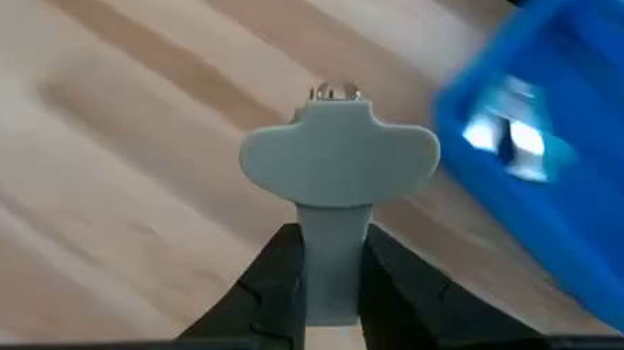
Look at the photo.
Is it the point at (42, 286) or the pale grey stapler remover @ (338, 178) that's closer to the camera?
The pale grey stapler remover @ (338, 178).
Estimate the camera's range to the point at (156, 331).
7.9 inches.
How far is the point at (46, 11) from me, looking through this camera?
8.4 inches.
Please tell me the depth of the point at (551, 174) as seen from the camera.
9.2 inches.
